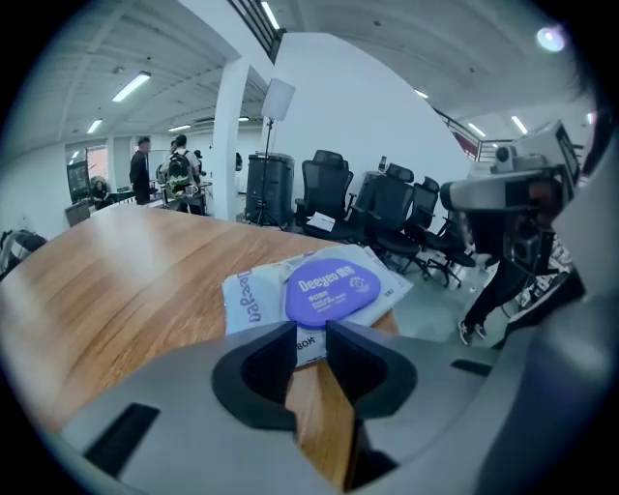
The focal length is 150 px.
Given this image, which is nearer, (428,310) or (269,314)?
(269,314)

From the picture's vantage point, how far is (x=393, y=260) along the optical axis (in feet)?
6.37

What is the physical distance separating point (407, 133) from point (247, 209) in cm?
283.6

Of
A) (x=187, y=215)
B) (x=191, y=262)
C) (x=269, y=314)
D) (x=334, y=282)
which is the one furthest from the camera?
(x=187, y=215)

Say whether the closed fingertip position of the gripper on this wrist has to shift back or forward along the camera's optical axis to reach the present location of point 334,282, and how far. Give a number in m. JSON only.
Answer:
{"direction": "forward", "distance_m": 0.036}

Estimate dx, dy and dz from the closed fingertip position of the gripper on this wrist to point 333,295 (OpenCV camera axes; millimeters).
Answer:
(13, -9, 26)

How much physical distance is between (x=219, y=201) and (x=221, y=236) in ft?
6.57

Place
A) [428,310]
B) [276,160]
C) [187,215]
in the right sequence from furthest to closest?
[276,160], [428,310], [187,215]

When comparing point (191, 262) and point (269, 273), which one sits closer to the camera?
point (269, 273)

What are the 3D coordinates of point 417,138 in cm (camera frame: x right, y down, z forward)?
(176.7, -184.8, 177.9)

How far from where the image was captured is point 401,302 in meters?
1.36

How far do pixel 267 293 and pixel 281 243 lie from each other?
0.16m

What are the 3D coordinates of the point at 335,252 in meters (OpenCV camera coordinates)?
(0.032, 0.006, 0.196)

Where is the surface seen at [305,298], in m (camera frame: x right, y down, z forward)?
(-0.006, 0.045, 0.129)

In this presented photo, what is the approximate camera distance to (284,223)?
2132 mm

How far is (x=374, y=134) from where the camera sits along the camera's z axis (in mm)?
1852

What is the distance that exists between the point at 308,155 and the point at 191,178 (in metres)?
1.92

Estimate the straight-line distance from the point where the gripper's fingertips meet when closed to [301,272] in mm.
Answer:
54

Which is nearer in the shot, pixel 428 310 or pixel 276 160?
pixel 428 310

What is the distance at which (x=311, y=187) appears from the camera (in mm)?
1517

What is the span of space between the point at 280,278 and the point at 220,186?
7.046ft

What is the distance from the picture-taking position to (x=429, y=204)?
165.5cm

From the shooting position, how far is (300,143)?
2.02m

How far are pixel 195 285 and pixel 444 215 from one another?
3.57m

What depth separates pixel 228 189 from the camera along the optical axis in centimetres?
176.3

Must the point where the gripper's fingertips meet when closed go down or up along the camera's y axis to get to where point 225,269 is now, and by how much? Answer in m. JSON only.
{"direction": "up", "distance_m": 0.025}

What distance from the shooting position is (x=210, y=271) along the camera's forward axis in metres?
0.17
